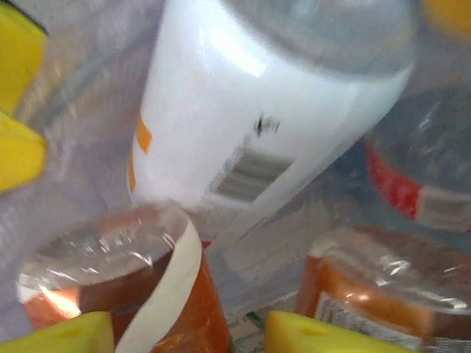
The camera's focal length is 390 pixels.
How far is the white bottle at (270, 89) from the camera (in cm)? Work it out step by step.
Real size ≈ 6.0 cm
Endpoints: (151, 61), (383, 116)
Size in pixels = √((383 − 151)² + (116 − 61)²) = 238 px
Depth = focal length × real size / size in pixels = 390 × 6.0 / 238 = 9.8 cm
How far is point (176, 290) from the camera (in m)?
0.11
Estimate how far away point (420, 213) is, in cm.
13.0
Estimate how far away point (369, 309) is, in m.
0.10
